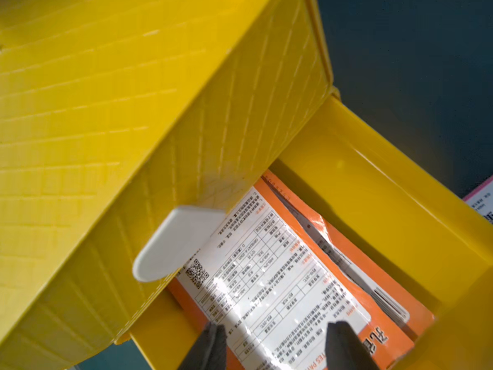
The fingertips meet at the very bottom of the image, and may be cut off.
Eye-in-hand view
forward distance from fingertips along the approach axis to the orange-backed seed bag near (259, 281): 9.1 cm
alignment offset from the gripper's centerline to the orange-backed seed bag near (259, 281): 1.3 cm to the left and 6.2 cm down
